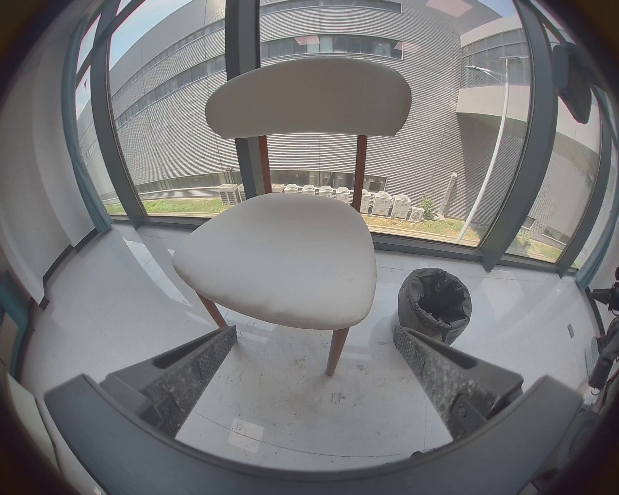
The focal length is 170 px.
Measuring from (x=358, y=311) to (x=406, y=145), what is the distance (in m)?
0.793

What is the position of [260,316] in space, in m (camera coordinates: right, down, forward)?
(-0.071, 0.100, 0.227)

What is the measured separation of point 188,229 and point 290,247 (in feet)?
3.909

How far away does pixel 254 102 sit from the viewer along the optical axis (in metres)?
0.279

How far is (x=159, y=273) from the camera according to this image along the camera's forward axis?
2.534ft

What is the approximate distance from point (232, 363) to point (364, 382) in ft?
1.486

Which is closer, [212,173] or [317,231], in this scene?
[317,231]

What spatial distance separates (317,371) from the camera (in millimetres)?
479

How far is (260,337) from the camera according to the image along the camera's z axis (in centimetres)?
56.8

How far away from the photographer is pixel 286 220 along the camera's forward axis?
373mm

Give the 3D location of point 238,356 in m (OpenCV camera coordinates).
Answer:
(-0.255, 0.390, 0.504)

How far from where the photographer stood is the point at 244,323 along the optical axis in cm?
60.7

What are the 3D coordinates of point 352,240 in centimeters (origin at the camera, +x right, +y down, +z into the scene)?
(8.6, -1.4, 32.7)

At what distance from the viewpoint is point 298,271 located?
10.44 inches

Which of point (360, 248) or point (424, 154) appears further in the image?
point (424, 154)

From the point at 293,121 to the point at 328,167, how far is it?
0.501 meters

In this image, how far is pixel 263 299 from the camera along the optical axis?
0.753ft

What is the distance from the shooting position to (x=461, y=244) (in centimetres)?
86.9

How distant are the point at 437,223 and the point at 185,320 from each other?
1.394 metres

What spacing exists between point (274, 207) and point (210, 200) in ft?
2.796

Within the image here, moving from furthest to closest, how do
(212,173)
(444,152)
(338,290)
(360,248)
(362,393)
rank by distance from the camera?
(212,173), (444,152), (362,393), (360,248), (338,290)

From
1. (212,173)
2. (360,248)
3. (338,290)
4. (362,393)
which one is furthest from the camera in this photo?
(212,173)
